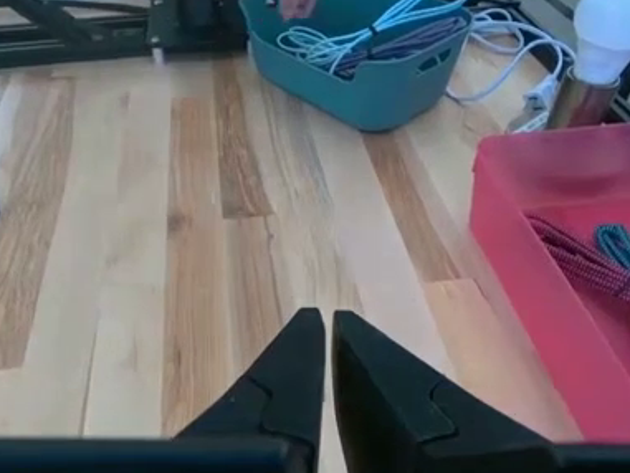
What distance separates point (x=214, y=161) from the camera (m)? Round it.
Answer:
Roughly 0.47 metres.
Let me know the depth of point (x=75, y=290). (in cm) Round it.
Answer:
It's about 36 centimetres away.
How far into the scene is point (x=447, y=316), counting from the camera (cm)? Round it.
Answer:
Point (x=447, y=316) sits about 36 centimetres away.
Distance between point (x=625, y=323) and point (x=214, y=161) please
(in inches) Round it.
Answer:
Just about 13 inches.
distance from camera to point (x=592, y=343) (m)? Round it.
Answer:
That's 0.28 metres.
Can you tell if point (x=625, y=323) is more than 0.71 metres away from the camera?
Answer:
No
